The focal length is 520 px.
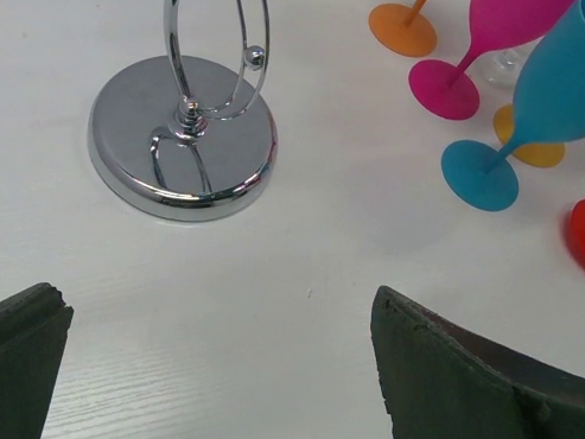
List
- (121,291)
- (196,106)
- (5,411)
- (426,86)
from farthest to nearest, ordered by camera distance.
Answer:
1. (426,86)
2. (196,106)
3. (121,291)
4. (5,411)

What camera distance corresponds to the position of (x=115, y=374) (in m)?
0.304

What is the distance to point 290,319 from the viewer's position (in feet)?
1.176

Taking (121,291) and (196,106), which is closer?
(121,291)

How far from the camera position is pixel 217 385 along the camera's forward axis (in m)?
0.321

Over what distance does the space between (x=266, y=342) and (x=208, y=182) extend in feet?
0.394

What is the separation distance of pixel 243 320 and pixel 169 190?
0.343ft

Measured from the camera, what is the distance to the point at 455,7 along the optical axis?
59.3cm

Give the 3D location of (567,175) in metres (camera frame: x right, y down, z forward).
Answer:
(0.257, -0.042, 0.518)

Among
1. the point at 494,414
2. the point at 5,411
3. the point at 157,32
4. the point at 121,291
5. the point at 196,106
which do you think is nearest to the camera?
the point at 494,414

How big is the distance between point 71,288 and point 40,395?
0.699 feet

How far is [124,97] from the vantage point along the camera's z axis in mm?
379

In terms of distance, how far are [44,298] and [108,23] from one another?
37.5 cm

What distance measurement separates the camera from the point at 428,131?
489 millimetres

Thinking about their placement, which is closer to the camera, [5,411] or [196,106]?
[5,411]

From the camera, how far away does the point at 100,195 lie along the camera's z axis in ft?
1.168

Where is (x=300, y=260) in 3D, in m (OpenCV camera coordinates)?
(0.005, 0.030, 0.383)

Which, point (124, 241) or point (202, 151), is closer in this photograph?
point (124, 241)

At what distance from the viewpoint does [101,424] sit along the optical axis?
28.8cm

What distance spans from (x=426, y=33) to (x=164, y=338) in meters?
0.416

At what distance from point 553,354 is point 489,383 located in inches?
15.00

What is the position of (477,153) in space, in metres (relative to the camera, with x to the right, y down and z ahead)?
(0.166, -0.059, 0.491)

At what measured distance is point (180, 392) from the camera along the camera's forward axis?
312 millimetres
